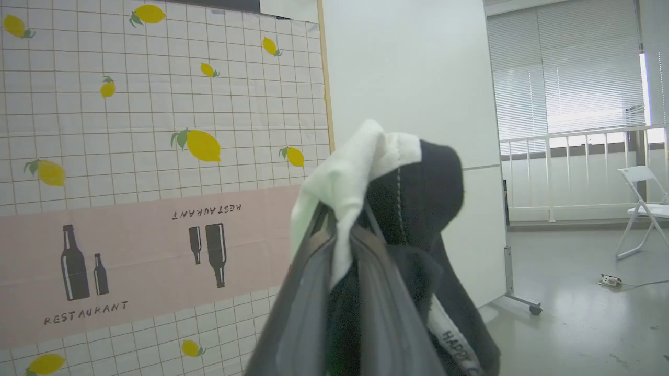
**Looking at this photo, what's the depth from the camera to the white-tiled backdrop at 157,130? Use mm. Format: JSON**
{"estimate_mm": 644}

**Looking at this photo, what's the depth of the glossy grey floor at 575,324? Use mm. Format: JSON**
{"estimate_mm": 1285}

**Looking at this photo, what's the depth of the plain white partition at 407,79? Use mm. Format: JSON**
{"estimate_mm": 1140}

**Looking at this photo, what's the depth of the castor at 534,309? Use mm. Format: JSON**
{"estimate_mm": 1412}

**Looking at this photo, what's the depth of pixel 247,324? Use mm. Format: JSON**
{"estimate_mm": 734}

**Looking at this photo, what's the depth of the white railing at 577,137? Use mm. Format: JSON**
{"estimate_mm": 2919}

